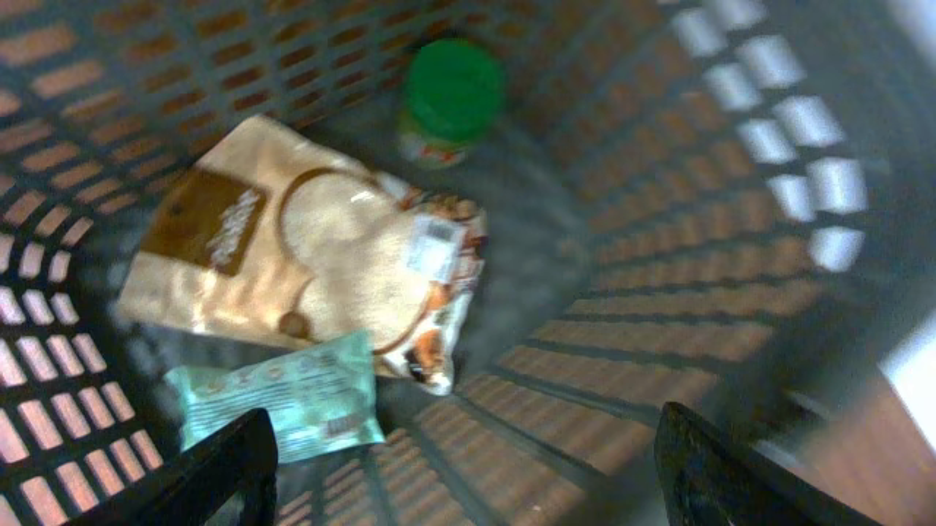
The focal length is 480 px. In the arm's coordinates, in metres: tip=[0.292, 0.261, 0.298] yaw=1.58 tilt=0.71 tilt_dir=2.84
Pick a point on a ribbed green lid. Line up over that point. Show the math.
Ribbed green lid: pixel (457, 73)
Going straight down, the gripper lands at: (377, 385)
Error right in the picture: about 0.039 m
Error up in the picture: about 0.210 m
Picture right, in the arm's axes = (cos(yaw), sin(yaw)) = (cos(1.58), sin(1.58)) = (-0.009, 1.000)
Picture up, in the arm's axes = (-sin(yaw), cos(yaw)) = (-1.000, -0.009)
Move = error right * picture right + error up * picture up = 0.039 * (-0.009, 1.000) + 0.210 * (-1.000, -0.009) = (-0.210, 0.037) m
Target = tip + move = (0.292, 0.261) + (-0.210, 0.037) = (0.082, 0.298) m
Length of the move = sqrt((-0.210)^2 + 0.037^2) = 0.213 m
Lined up before moving (within 0.02 m)? 0.213 >= 0.02, so no
